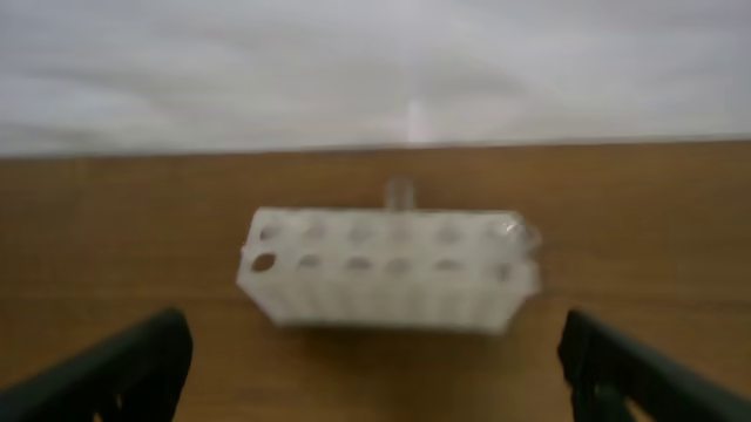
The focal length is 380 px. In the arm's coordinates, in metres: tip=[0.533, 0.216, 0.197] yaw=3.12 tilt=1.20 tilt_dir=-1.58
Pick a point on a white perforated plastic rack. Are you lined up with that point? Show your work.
White perforated plastic rack: at (397, 265)
Going straight down, the gripper lands: below the picture
Error right in the picture ≈ -0.001 m
Error up in the picture ≈ 0.077 m
Picture right, in the arm's axes = (cos(yaw), sin(yaw)) = (cos(3.12), sin(3.12)) = (-1.000, 0.022)
Picture up, in the arm's axes = (-sin(yaw), cos(yaw)) = (-0.022, -1.000)
Move = error right × picture right + error up × picture up = -0.001 × (-1.000, 0.022) + 0.077 × (-0.022, -1.000) = (-0.001, -0.077) m
New position = tip + move = (0.533, 0.216) + (-0.001, -0.077) = (0.532, 0.139) m
Length of the move = √((-0.001)² + (-0.077)²) = 0.077 m
Lined up (within 0.02 m)? 0.077 ≥ 0.02, so no
